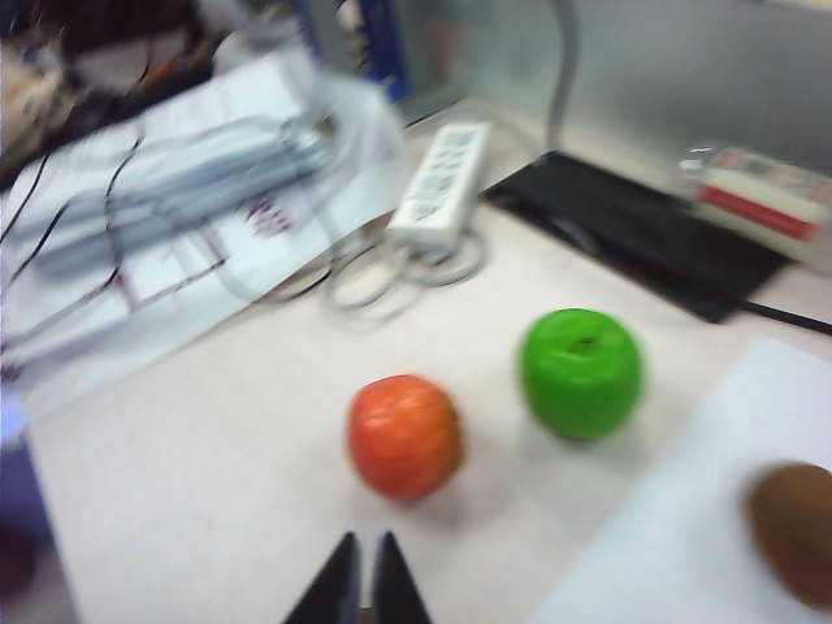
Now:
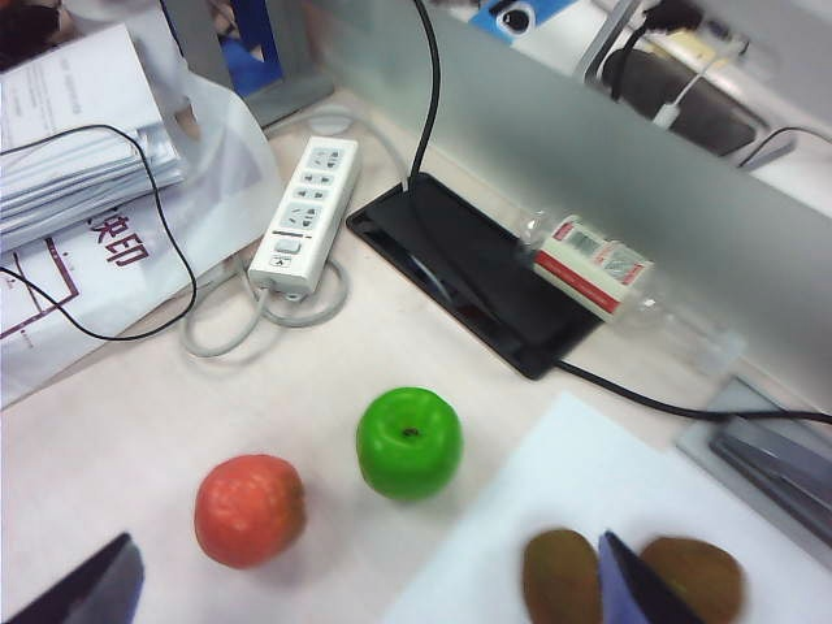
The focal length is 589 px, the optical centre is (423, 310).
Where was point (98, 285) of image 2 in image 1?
[244, 253]
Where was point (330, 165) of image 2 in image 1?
[463, 143]
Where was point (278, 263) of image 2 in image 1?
[417, 220]
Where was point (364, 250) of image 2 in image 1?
[501, 219]
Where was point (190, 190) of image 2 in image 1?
[330, 174]
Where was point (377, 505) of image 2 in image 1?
[544, 450]
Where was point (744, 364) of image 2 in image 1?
out of view
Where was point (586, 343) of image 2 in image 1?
[775, 285]
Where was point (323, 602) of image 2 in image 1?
[488, 549]
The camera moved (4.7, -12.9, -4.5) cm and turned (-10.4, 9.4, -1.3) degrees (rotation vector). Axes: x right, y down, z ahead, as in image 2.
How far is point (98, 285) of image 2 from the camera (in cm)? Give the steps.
Match in image 1: (244, 253)
Lens distortion: small
Without the rotation = (244, 253) rotated by (10.4, -9.4, 1.3) degrees = (125, 128)
Parallax in y = 128 - 285 = -157 px
Pixels from centre = 128 - 310 = -182 px
Depth = (focal length * move down - pixels from centre * move ahead) / parallax = (589 * (-12.9) - (-182) * (-4.5)) / (-157) = (-7598.1 - 819) / (-157) = -8417.1 / (-157) = 53.6 cm
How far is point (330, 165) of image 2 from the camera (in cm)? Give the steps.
Match in image 1: (463, 143)
Lens distortion: small
Without the rotation = (463, 143) rotated by (10.4, -9.4, 1.3) degrees = (371, 19)
Parallax in y = 19 - 165 = -146 px
Pixels from centre = 19 - 310 = -291 px
Depth = (focal length * move down - pixels from centre * move ahead) / parallax = (589 * (-12.9) - (-291) * (-4.5)) / (-146) = (-7598.1 - 1309.5) / (-146) = -8907.6 / (-146) = 61.0 cm
